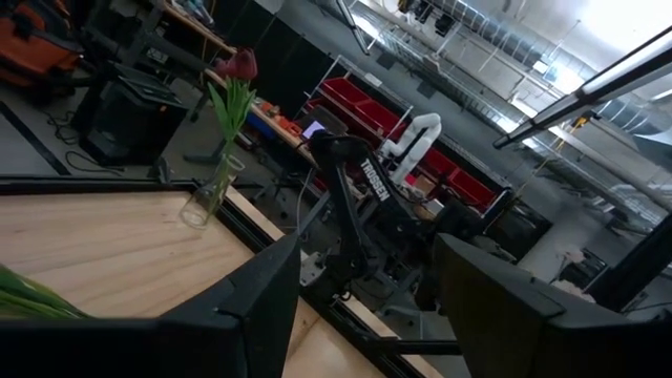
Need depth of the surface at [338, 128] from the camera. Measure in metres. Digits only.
3.251
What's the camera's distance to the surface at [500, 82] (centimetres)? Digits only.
395.6
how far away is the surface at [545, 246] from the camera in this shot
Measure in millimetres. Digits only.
4300
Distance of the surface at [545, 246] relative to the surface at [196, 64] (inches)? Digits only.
182.6
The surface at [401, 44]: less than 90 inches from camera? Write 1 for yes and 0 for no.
0
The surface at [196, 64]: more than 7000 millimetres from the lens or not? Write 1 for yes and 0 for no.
0
